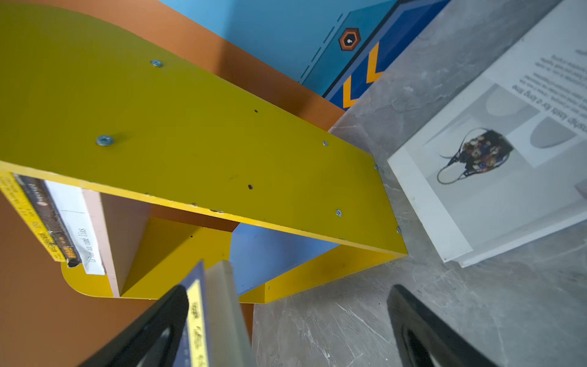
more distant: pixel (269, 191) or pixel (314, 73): pixel (314, 73)
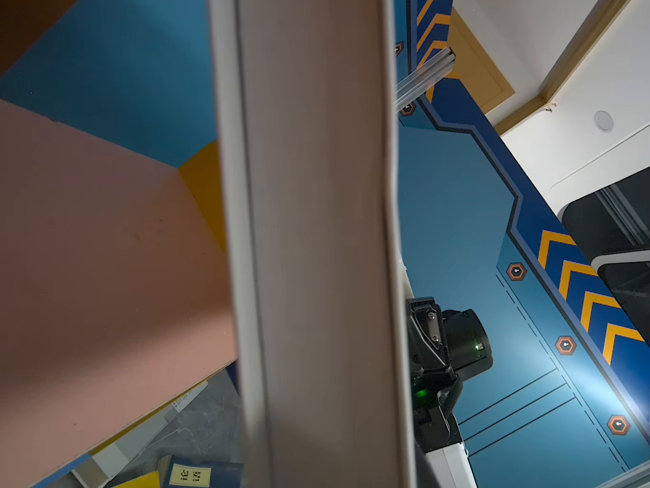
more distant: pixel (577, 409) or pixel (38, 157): pixel (577, 409)
